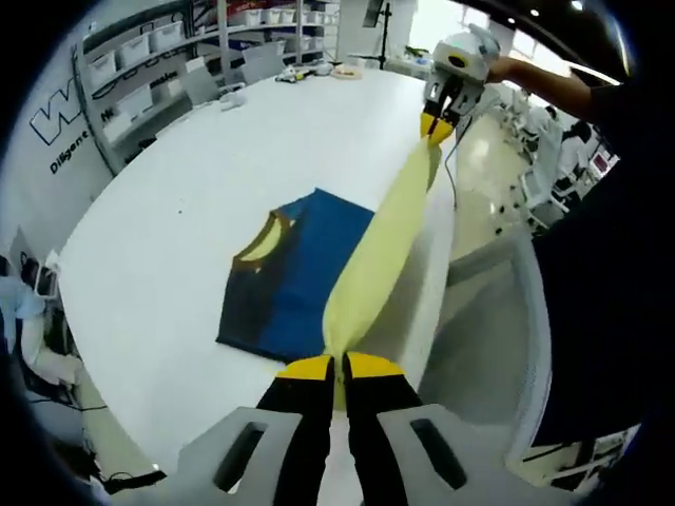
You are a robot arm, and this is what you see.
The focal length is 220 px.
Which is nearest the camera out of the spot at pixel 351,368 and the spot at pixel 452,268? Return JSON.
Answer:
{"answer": "spot at pixel 351,368"}
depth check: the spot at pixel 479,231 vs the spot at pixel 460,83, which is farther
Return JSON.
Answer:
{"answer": "spot at pixel 479,231"}
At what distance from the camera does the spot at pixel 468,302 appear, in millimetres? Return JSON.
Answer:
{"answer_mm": 342}
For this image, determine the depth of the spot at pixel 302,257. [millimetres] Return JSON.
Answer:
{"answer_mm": 385}
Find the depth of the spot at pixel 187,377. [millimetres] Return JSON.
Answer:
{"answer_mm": 251}
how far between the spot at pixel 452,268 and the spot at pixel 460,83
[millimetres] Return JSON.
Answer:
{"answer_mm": 331}
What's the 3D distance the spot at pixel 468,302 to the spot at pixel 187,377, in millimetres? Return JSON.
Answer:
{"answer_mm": 490}
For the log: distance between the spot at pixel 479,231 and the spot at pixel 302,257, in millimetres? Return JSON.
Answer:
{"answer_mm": 1774}
